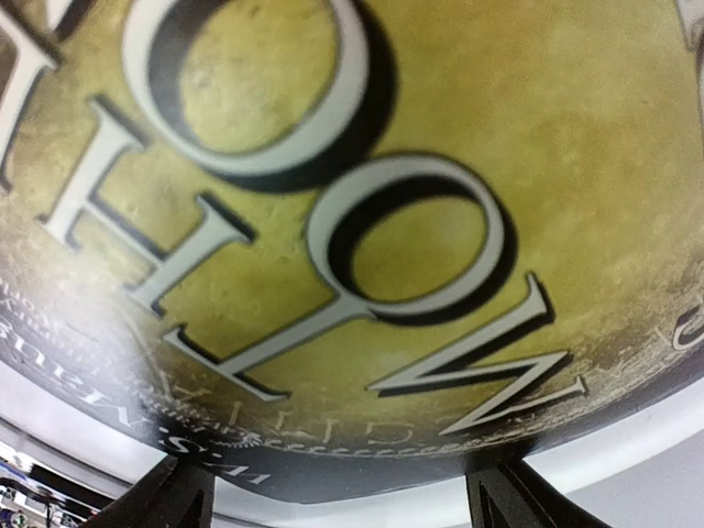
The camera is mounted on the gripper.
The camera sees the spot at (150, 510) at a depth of 64 mm.
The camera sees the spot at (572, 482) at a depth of 152 mm.
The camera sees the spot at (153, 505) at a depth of 65 mm.
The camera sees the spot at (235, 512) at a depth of 191 mm.
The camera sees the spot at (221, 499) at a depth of 170 mm.
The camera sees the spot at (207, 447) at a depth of 78 mm.
